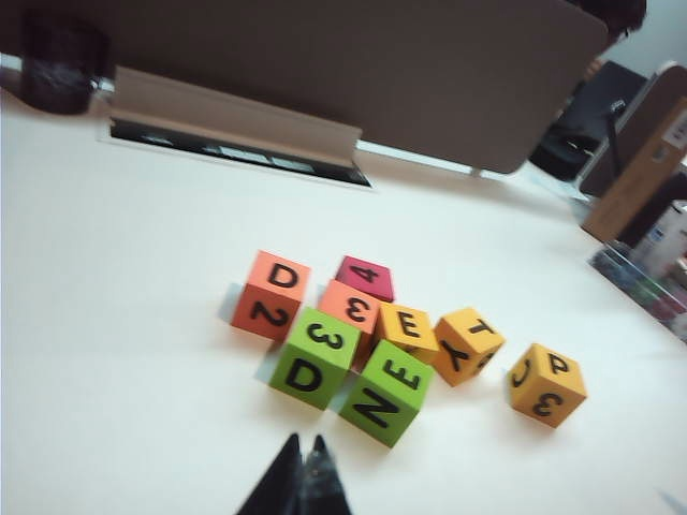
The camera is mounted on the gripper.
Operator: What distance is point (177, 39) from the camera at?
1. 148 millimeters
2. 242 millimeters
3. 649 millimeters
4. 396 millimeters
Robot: 3.
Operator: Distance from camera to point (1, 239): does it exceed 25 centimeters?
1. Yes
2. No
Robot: 1.
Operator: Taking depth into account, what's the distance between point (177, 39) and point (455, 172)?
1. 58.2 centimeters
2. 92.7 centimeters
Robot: 1.
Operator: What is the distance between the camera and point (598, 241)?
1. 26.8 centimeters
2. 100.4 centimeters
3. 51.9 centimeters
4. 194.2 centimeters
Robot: 2.
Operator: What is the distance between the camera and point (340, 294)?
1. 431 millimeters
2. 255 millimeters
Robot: 1.
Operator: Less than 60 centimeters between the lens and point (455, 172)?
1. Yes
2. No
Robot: 2.
